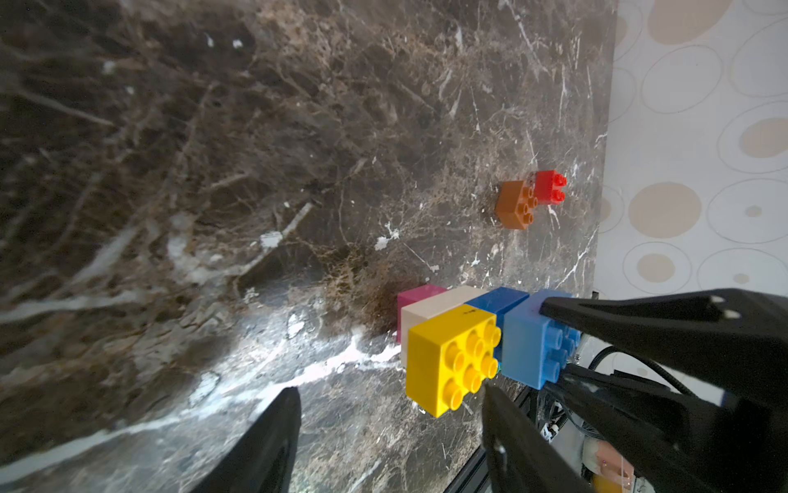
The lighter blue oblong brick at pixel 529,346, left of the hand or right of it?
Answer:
The lighter blue oblong brick at pixel 529,346? right.
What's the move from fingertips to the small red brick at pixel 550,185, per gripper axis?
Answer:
To get to the small red brick at pixel 550,185: 18 cm to the right, 1 cm up and 24 cm forward.
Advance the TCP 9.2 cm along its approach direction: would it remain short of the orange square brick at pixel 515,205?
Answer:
Yes.
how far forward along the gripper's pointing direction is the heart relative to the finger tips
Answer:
Approx. 6 cm.
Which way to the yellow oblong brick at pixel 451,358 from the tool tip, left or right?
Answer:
Right, judging by the image.
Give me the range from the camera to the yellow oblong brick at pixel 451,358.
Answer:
About 12 cm from the camera.
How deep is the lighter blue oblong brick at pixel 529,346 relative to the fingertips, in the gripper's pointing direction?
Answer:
Approx. 4 cm.
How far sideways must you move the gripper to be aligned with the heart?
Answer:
I'd say 2 cm to the right.
